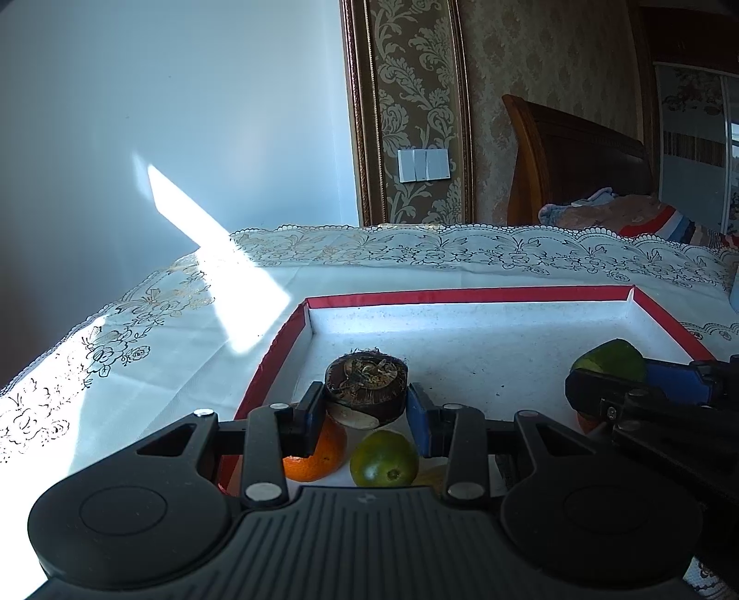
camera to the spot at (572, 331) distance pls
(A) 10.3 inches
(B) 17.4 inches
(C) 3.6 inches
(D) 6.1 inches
(A) 10.3 inches
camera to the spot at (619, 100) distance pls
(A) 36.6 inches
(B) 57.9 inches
(B) 57.9 inches
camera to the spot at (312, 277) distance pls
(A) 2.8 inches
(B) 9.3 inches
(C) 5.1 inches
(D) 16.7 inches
(D) 16.7 inches
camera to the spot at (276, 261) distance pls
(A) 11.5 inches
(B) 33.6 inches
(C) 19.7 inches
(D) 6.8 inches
(C) 19.7 inches
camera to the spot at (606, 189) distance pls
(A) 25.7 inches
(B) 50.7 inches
(B) 50.7 inches
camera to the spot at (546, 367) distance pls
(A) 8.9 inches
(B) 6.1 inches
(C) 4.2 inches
(A) 8.9 inches
